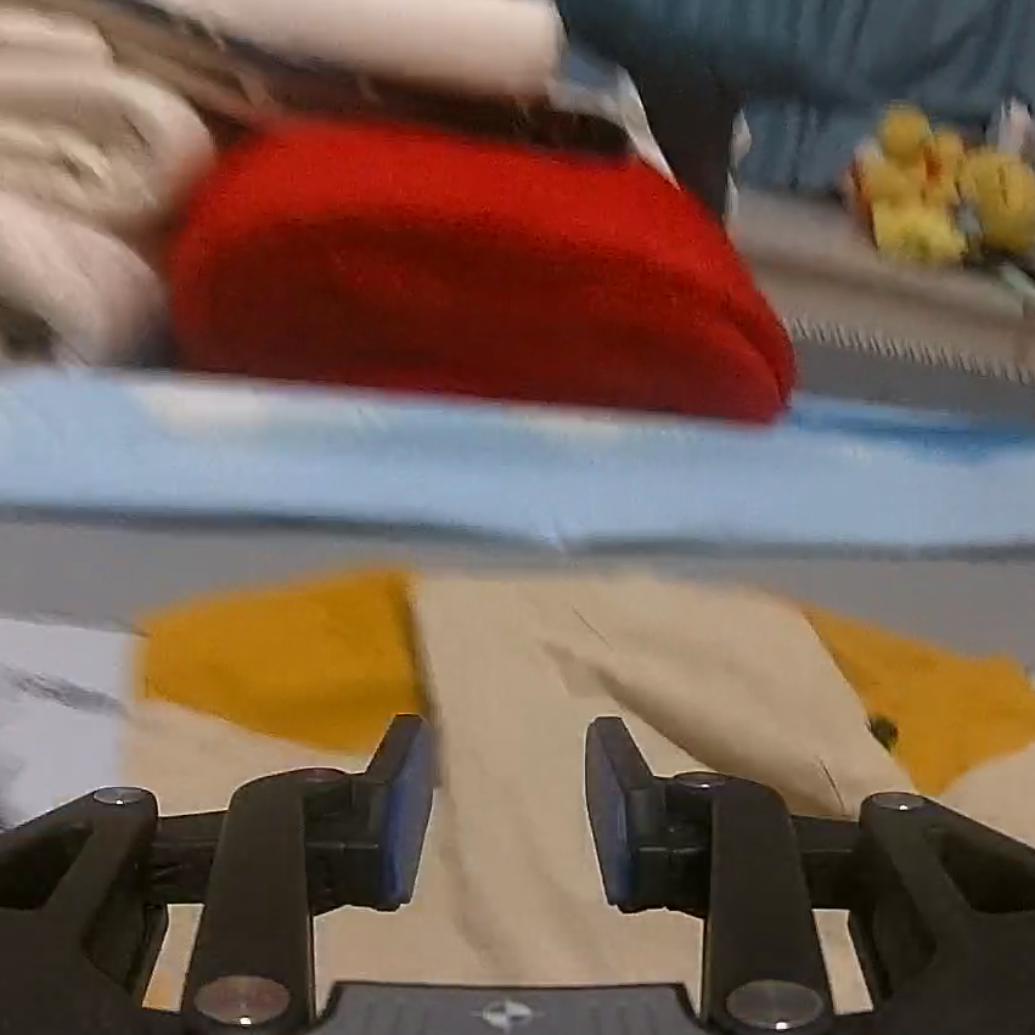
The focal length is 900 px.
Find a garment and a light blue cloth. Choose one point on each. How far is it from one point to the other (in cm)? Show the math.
Garment: at (341, 252), depth ≈ 68.2 cm
Light blue cloth: at (29, 438), depth ≈ 61.4 cm
Offset across the image ≈ 27.7 cm
Depth offset = 68.2 - 61.4 = 6.8 cm
Distance = √(offset across the image² + depth offset²) = √(27.7² + 6.8²) = 28.5 cm
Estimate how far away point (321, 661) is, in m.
0.46
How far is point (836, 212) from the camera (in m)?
1.61
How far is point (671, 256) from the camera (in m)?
0.72
